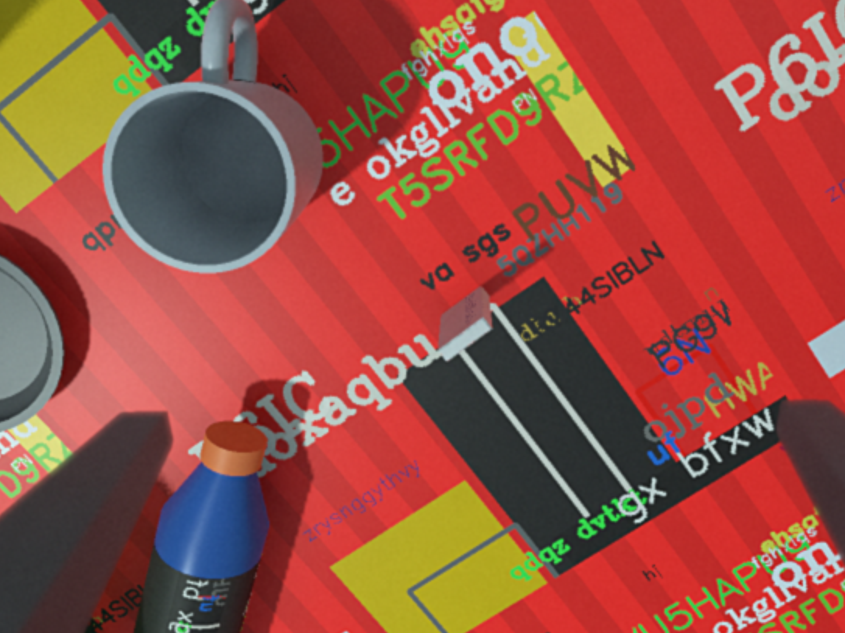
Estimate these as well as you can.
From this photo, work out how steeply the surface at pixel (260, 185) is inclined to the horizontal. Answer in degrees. 0
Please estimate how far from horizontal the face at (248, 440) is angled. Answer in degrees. 90
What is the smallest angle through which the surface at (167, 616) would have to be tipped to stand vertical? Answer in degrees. 73
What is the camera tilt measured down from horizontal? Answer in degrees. 72
